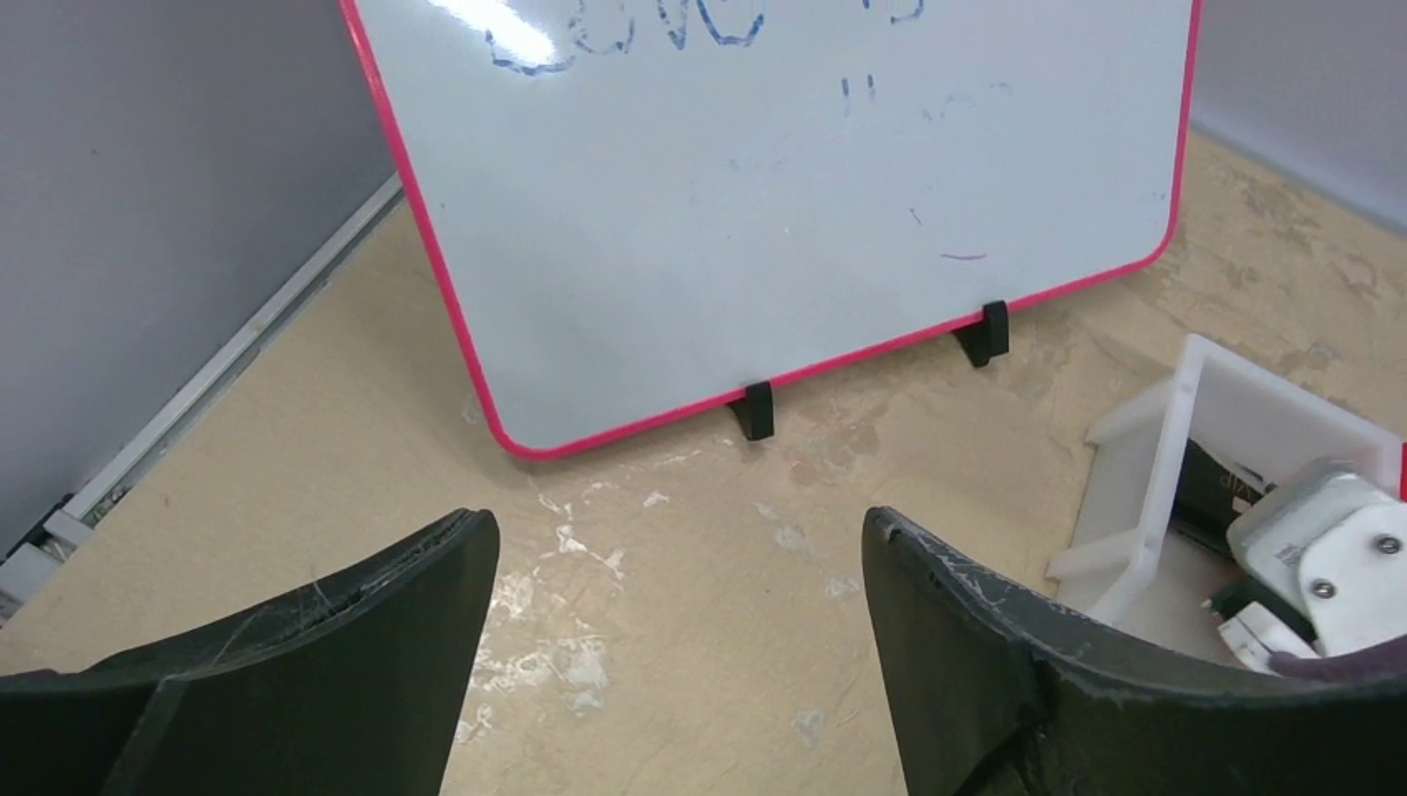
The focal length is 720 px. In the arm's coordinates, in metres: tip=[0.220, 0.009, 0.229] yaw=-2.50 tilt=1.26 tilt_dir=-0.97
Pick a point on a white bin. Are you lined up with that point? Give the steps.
White bin: at (1135, 576)
Going straight down, the gripper lands at: (630, 639)
Gap right in the image ≈ 0.219 m
Gap up in the image ≈ 0.022 m
Image right, in the arm's axes = (cos(yaw), sin(yaw)) = (cos(-2.50), sin(-2.50)) = (-0.801, -0.598)
Image up, in the arm's axes = (-sin(yaw), cos(yaw)) = (0.598, -0.801)
Move = gap right × image right + gap up × image up = 0.219 × (-0.801, -0.598) + 0.022 × (0.598, -0.801) = (-0.162, -0.149) m
New position = tip + move = (0.220, 0.009) + (-0.162, -0.149) = (0.058, -0.140) m
Distance to move = √((-0.162)² + (-0.149)²) = 0.220 m
Lined up (within 0.02 m)? 0.220 ≥ 0.02, so no
